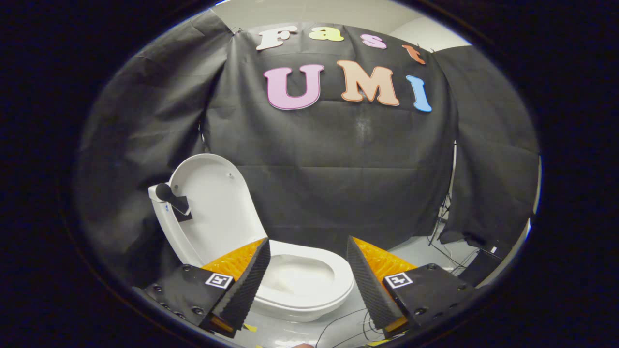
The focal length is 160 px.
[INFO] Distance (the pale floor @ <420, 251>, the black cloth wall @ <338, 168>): 0.968 m
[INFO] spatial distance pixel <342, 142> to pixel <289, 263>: 0.646 m
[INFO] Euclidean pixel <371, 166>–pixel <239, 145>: 0.685 m
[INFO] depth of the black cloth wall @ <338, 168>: 0.764 m
